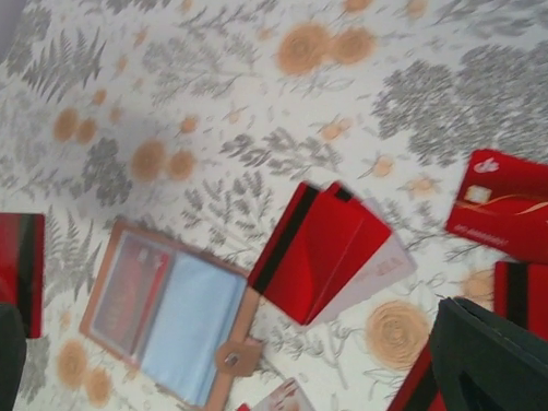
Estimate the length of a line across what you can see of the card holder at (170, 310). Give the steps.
True span ≈ 10.1 cm
Edges: (147, 374), (205, 254)
Span in pixels = √((205 − 147)² + (374 − 254)²) = 133 px
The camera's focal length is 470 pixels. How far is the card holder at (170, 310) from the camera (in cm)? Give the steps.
Depth = focal length × true span / span in pixels = 470 × 10.1 / 133 = 35.7 cm
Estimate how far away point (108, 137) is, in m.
0.481
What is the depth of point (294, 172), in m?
0.349
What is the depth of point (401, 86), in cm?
32.0
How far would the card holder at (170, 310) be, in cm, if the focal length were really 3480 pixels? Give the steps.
Depth = focal length × true span / span in pixels = 3480 × 10.1 / 133 = 264.3 cm
